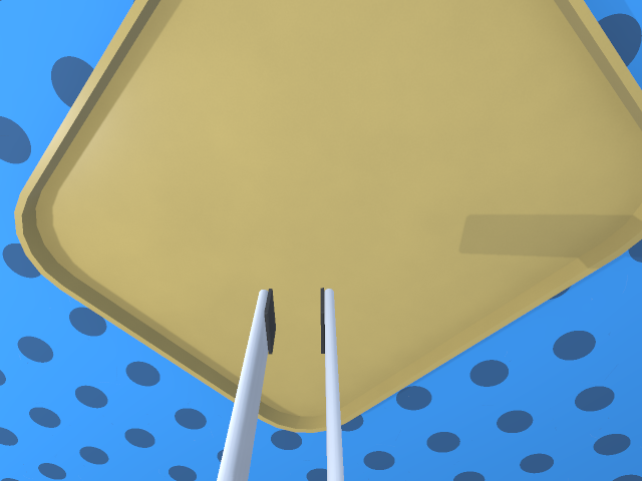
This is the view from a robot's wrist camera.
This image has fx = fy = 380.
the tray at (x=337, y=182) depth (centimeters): 19.6
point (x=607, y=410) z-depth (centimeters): 26.4
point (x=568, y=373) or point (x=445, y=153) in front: point (x=445, y=153)
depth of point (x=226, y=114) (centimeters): 18.3
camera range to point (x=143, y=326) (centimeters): 24.7
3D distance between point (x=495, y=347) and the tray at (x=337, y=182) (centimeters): 15.0
